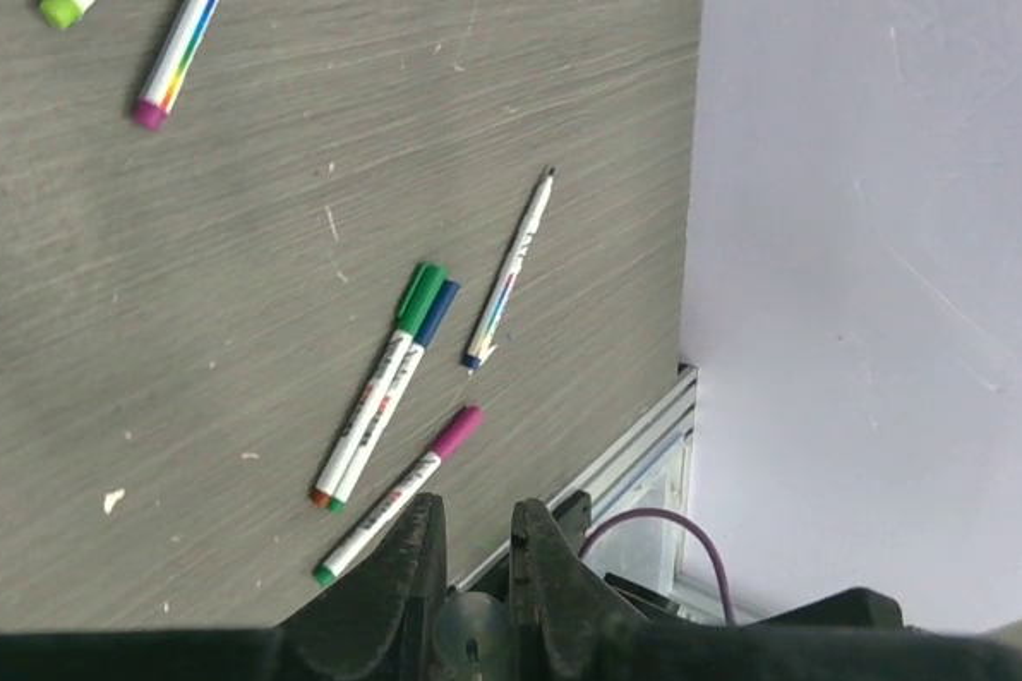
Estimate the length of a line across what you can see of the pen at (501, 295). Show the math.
Real size ~ 13.6 cm
Endpoints: (470, 372), (554, 168)
Size in pixels = sqrt((554 - 470)**2 + (372 - 168)**2) = 221 px
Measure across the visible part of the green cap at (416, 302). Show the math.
Real size ~ 3.9 cm
Endpoints: (403, 330), (436, 264)
Size in pixels = sqrt((436 - 403)**2 + (330 - 264)**2) = 74 px
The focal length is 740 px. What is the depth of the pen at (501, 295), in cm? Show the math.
Distance = focal length * real size / size in pixels = 740 * 13.6 / 221 = 45.5 cm
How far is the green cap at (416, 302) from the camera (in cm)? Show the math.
Distance = focal length * real size / size in pixels = 740 * 3.9 / 74 = 39.0 cm
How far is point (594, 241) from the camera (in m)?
0.53
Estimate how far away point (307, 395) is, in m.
0.36
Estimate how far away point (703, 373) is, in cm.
74.2
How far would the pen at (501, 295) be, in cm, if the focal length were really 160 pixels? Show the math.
Distance = focal length * real size / size in pixels = 160 * 13.6 / 221 = 9.8 cm
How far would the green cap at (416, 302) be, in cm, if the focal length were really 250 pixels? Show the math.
Distance = focal length * real size / size in pixels = 250 * 3.9 / 74 = 13.2 cm
